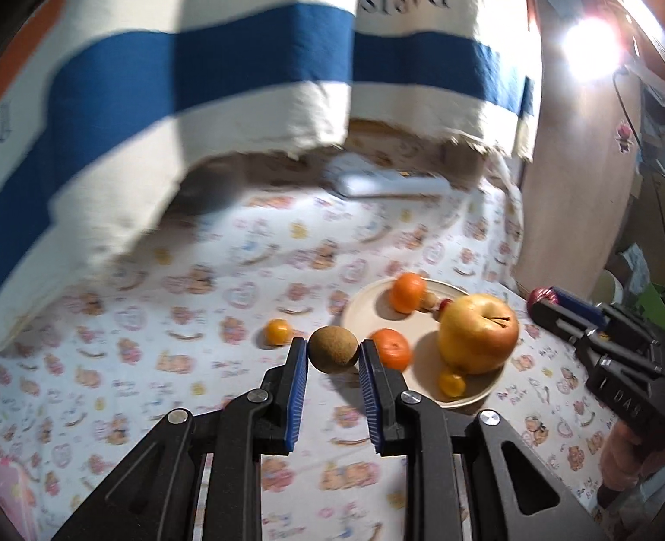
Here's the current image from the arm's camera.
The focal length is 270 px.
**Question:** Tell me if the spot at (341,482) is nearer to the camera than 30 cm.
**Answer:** Yes.

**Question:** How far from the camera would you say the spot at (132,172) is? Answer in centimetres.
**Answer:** The spot at (132,172) lies at roughly 9.8 cm from the camera.

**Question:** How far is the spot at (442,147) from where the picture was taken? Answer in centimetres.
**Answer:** From the viewpoint of this photo, the spot at (442,147) is 34.7 cm away.

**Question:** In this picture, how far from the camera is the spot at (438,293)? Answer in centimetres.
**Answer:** The spot at (438,293) is at a depth of 34.1 cm.

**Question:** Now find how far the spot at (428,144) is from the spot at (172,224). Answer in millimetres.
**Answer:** A straight line from the spot at (172,224) to the spot at (428,144) would be 405 mm long.

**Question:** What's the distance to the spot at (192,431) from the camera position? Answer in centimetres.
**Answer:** From where the picture was taken, the spot at (192,431) is about 6.0 cm away.

